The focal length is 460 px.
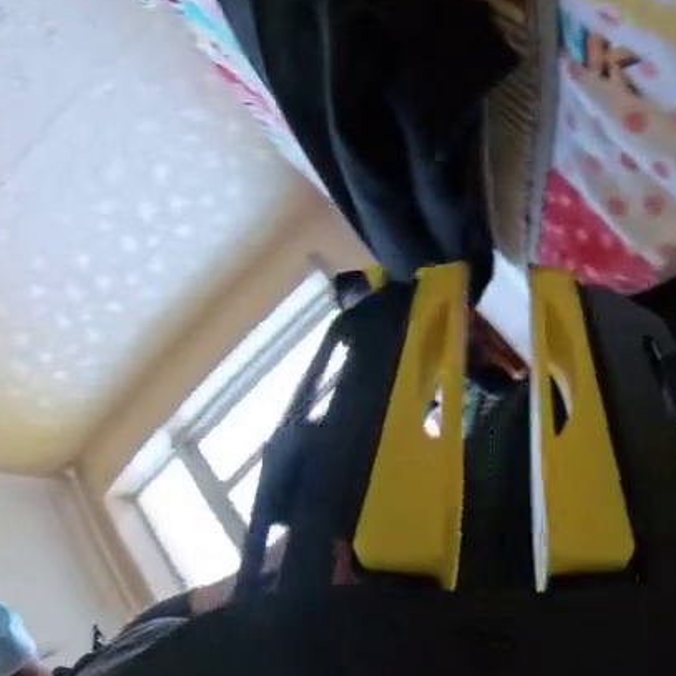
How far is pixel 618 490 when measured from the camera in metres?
0.060

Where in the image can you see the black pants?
[356,68]

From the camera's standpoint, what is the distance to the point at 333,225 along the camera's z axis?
1894mm

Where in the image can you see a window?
[223, 450]

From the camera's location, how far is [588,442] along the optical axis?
0.220 feet

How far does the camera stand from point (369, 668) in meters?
0.047
